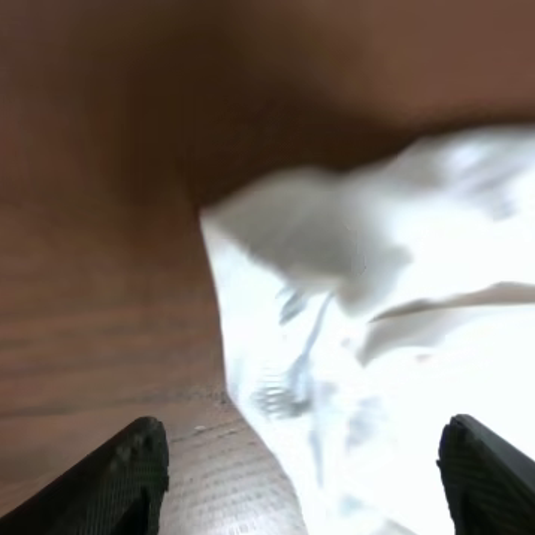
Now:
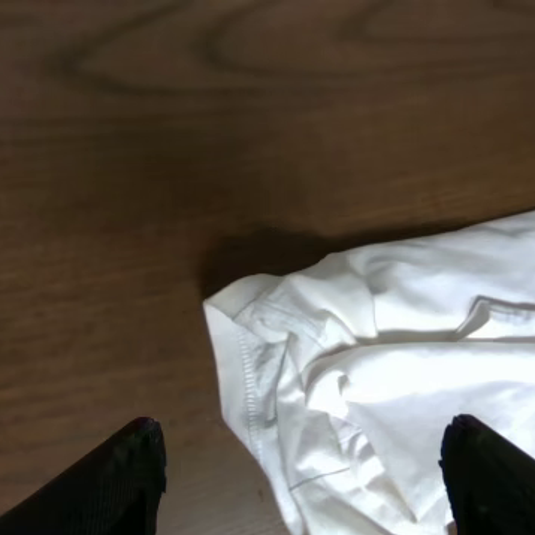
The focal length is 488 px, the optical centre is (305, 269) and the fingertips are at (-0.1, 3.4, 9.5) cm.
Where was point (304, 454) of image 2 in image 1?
[348, 453]
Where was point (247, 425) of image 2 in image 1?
[265, 410]
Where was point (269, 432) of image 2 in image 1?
[299, 423]
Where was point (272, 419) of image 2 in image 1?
[303, 401]
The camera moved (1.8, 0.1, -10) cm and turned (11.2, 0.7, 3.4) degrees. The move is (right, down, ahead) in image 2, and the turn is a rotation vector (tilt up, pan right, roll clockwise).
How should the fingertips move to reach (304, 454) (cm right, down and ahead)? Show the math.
Same point in image 1: (348, 453)
Lens distortion: small
Without the rotation = (348, 453) rotated by (-11.2, -0.7, -3.4) degrees = (361, 569)
Shift in y = 569 − 454 = 115 px
Pixels from centre = 569 − 269 = 300 px
Depth = (focal length × move down − pixels from centre × move ahead) ÷ shift = (488 × 0.1 − 300 × (-10)) ÷ 115 = (48.8 − (-3000)) ÷ 115 = 3048.8 ÷ 115 = 26.5 cm
Right of the camera = (x − centre x) × depth ÷ focal length = (304 − 305) × 26.5 ÷ 488 = -0.1 cm
Down from the camera = (y − centre y) × depth ÷ focal length = (454 − 269) × 26.5 ÷ 488 = 10.0 cm
Offset = (right, down, depth) − fingertips = (-0.1, 10.0, 26.5) − (-0.1, 3.4, 9.5) = (0.0, 6.6, 17.0) cm
Between the fingers? no
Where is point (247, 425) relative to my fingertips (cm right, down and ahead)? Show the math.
Same point in image 1: (265, 410)
Lens distortion: small
Without the rotation = (265, 410) rotated by (-11.2, -0.7, -3.4) degrees = (268, 524)
Shift in y = 524 − 425 = 99 px
Pixels from centre = 524 − 269 = 255 px
Depth = (focal length × move down − pixels from centre × move ahead) ÷ shift = (488 × 0.1 − 255 × (-10)) ÷ 99 = (48.8 − (-2550)) ÷ 99 = 2598.8 ÷ 99 = 26.3 cm
Right of the camera = (x − centre x) × depth ÷ focal length = (247 − 305) × 26.3 ÷ 488 = -3.1 cm
Down from the camera = (y − centre y) × depth ÷ focal length = (425 − 269) × 26.3 ÷ 488 = 8.4 cm
Offset = (right, down, depth) − fingertips = (-3.1, 8.4, 26.3) − (-0.1, 3.4, 9.5) = (-3.0, 5.0, 16.8) cm
Between the fingers? no
